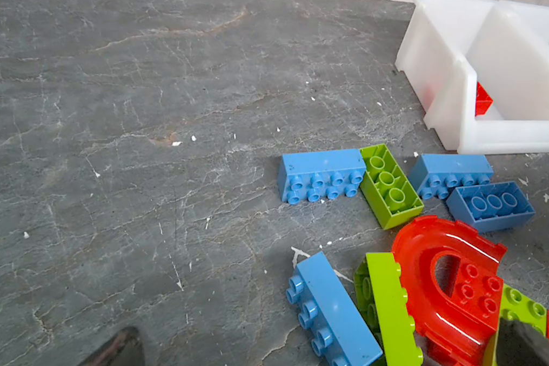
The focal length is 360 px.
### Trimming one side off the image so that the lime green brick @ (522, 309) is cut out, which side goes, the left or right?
Right.

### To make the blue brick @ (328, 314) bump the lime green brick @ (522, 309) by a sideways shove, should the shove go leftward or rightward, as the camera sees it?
Rightward.

